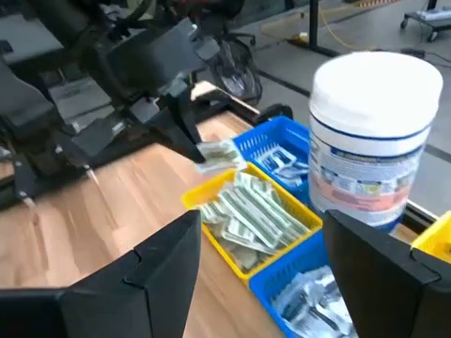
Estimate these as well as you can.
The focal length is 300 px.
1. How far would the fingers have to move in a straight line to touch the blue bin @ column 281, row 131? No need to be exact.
17 inches.
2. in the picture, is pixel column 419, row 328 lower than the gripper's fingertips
Yes.
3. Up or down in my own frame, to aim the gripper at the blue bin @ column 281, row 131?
Down.
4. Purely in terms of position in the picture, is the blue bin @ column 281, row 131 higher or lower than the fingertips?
Higher.
